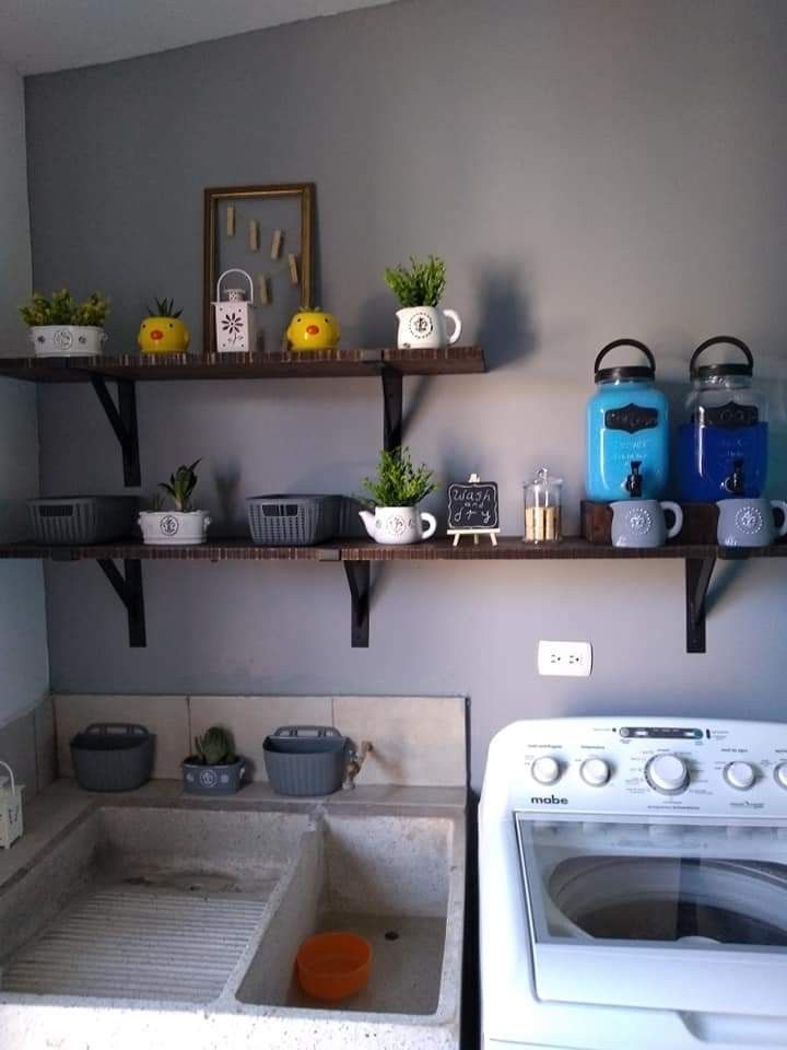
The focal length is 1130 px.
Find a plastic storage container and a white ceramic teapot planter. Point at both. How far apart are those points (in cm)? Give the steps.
Plastic storage container: at (626, 429), depth ≈ 221.4 cm
White ceramic teapot planter: at (398, 524), depth ≈ 220.3 cm
Gap in the image plane ≈ 48.7 cm
Depth gap = 221.4 - 220.3 = 1.1 cm
Total distance = √(gap in the image plane² + depth gap²) = √(48.7² + 1.1²) = 48.7 cm
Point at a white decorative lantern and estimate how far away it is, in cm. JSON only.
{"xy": [235, 317], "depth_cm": 225.6}
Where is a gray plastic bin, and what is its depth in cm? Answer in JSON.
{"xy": [83, 518], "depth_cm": 227.6}
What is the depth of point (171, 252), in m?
2.456
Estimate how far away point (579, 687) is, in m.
2.420
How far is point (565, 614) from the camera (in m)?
2.412
